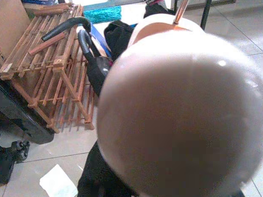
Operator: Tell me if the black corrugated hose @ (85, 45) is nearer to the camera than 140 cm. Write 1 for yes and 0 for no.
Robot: 1
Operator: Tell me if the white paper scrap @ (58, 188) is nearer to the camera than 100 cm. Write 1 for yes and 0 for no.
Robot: 1
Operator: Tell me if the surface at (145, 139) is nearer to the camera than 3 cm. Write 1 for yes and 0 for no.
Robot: 0
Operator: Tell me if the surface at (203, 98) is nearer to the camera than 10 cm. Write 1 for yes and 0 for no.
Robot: 1
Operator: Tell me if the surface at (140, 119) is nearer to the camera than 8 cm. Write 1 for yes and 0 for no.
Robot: 1
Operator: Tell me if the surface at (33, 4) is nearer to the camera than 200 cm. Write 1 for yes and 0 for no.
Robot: 1
